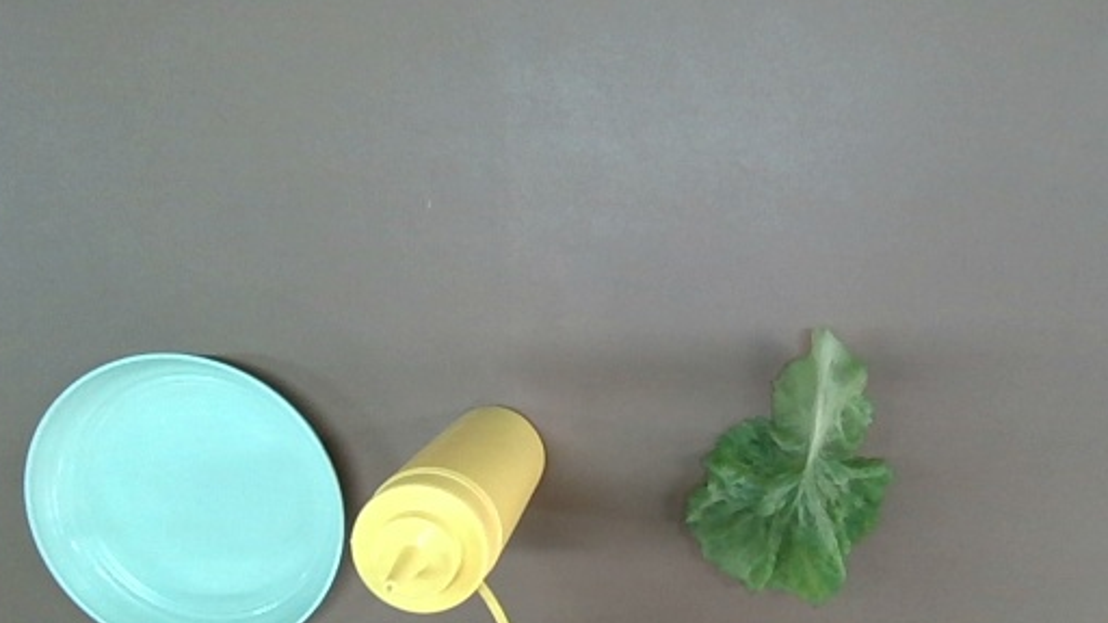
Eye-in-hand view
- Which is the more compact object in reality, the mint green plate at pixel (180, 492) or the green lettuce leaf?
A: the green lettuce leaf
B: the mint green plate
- A
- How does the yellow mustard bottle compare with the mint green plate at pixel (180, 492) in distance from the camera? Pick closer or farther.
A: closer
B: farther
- A
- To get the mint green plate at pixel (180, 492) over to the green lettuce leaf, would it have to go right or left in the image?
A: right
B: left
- A
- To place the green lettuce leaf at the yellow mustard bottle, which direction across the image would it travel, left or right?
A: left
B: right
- A
